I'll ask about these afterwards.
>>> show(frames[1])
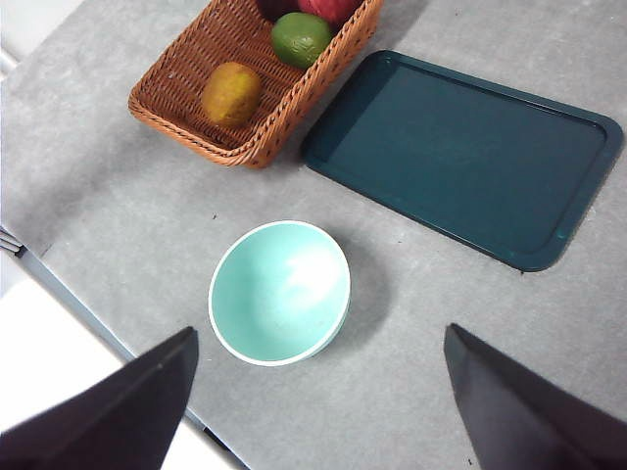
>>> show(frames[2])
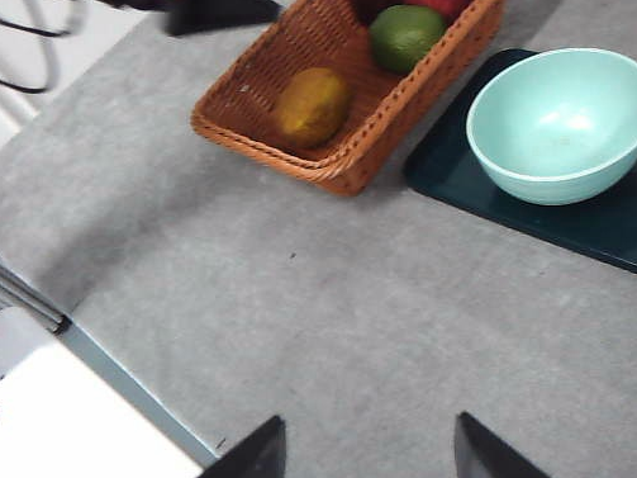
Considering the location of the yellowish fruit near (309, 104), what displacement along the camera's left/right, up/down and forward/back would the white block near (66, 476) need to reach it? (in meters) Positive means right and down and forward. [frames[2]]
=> 0.175, -0.295, 0.055
